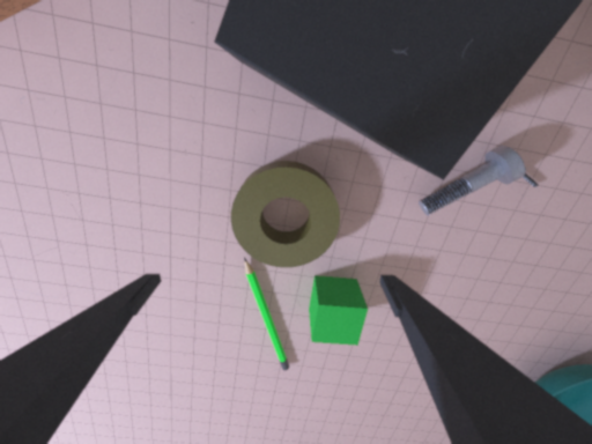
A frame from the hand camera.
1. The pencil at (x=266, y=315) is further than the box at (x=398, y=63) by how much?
11.4cm
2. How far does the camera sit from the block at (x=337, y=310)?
18.0cm
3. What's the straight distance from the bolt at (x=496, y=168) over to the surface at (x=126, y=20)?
21.9cm
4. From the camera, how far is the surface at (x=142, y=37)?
14.5cm
